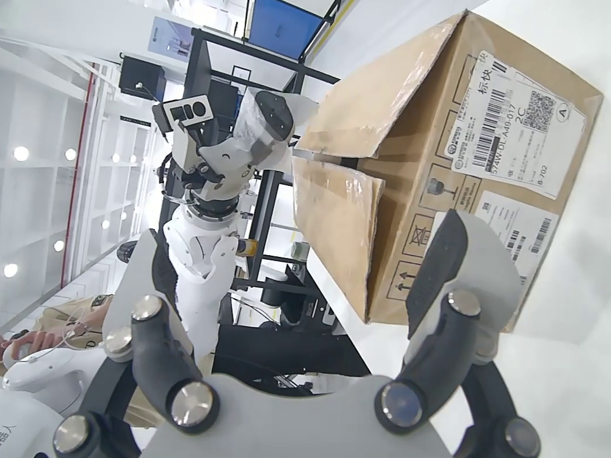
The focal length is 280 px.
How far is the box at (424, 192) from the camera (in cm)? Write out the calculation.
Actual size ~ 24.4 cm
Edges: (367, 321), (498, 27)
Size in the image = sqrt((498 - 367)**2 + (321 - 27)**2) = 322 px
Distance = focal length * actual size / size in the image = 280 * 24.4 / 322 = 21.2 cm
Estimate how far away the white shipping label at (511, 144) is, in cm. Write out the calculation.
Actual size ~ 8.1 cm
Edges: (499, 180), (534, 82)
Size in the image = sqrt((534 - 499)**2 + (180 - 82)**2) = 104 px
Distance = focal length * actual size / size in the image = 280 * 8.1 / 104 = 21.8 cm
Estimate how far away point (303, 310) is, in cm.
152.4
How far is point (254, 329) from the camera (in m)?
0.986
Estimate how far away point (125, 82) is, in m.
4.004
